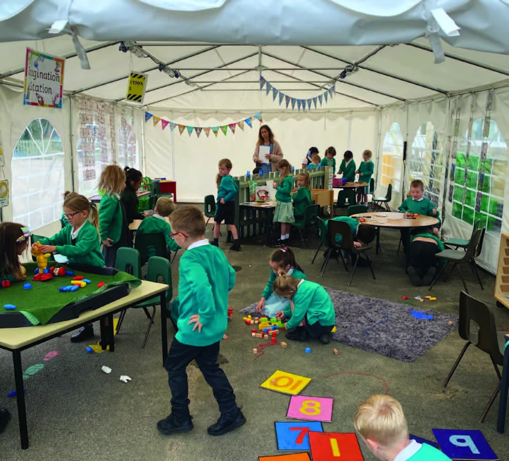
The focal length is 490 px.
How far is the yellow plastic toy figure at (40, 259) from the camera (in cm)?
360.5
